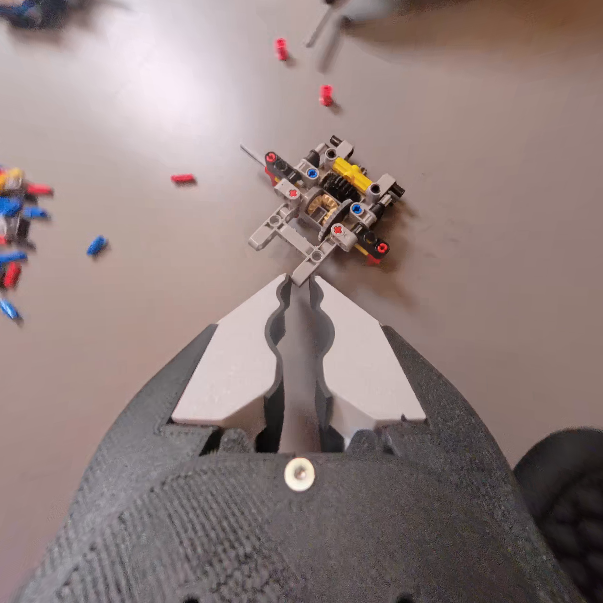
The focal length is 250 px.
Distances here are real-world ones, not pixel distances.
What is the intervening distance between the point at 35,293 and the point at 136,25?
20.5cm

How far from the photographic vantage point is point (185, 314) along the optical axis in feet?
0.556

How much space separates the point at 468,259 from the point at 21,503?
33.5 cm

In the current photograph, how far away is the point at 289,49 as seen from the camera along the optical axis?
0.171 m

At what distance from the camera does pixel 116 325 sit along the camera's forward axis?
173mm

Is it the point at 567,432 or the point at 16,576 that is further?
the point at 16,576

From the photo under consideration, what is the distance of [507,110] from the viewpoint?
0.157 m

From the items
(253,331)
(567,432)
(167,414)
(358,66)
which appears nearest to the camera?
(167,414)

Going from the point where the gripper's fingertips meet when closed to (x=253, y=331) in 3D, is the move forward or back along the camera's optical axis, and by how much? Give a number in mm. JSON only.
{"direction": "back", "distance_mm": 60}

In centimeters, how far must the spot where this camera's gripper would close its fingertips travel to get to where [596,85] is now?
21.3

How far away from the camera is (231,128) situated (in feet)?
0.567

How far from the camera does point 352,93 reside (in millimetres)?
167

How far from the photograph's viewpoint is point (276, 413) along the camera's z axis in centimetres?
15.8

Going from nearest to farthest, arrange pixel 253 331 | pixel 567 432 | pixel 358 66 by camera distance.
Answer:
pixel 253 331 < pixel 567 432 < pixel 358 66

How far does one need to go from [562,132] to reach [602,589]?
246mm

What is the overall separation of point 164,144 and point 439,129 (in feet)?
0.604

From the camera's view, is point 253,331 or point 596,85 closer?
point 253,331

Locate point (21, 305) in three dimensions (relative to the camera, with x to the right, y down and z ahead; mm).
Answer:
(-198, 3, 179)

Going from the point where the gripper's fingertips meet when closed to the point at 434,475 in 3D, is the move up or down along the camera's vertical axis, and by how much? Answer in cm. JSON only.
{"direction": "down", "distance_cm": 4.9}

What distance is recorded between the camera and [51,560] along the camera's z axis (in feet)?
0.139

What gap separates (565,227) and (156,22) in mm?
306

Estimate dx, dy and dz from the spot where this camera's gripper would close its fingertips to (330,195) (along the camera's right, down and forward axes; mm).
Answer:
(17, -47, -6)

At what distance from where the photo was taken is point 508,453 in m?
0.149

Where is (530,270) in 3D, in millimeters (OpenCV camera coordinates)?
(138, -18, 152)

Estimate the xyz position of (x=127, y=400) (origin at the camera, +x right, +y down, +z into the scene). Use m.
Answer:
(-0.117, 0.066, 0.170)

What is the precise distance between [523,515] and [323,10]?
0.268 m

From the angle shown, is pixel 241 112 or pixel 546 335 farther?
pixel 241 112
